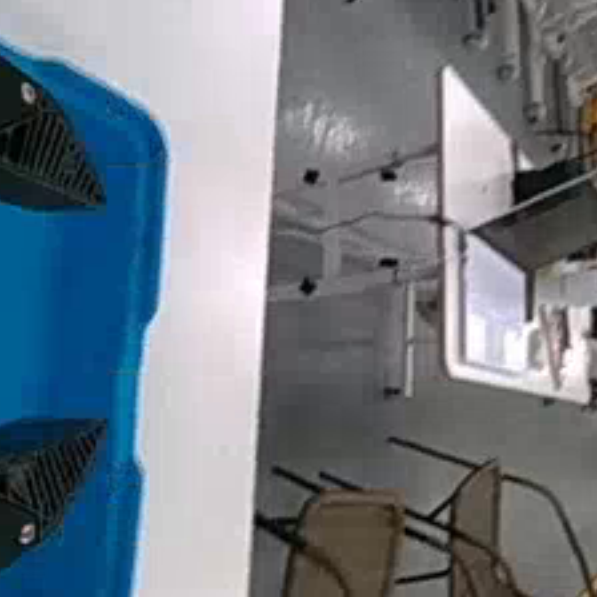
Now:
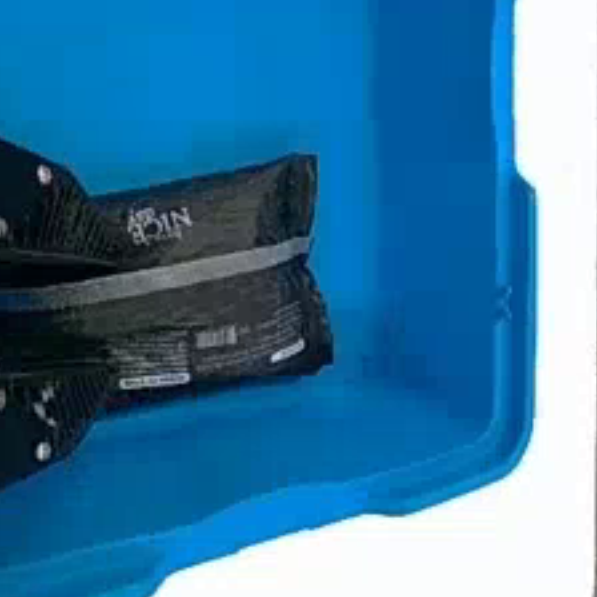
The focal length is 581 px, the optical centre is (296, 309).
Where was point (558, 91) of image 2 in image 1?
[222, 352]
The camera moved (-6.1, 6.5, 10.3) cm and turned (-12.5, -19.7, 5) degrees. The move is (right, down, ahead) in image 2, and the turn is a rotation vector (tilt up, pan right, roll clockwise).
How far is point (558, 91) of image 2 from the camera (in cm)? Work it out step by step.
Match in image 1: (222, 352)
Lens distortion: small
With the camera's turn undone = (222, 352) rotated by (12.5, 19.7, -5) degrees = (423, 221)
Parallax in x = 423 - 558 = -135 px
Pixels from centre = 423 - 296 = 127 px
Depth = (focal length * move right - pixels from centre * move ahead) / parallax = (581 * (-6.1) - 127 * 10.3) / (-135) = (-3544.1 - 1308.1) / (-135) = -4852.2 / (-135) = 35.9 cm
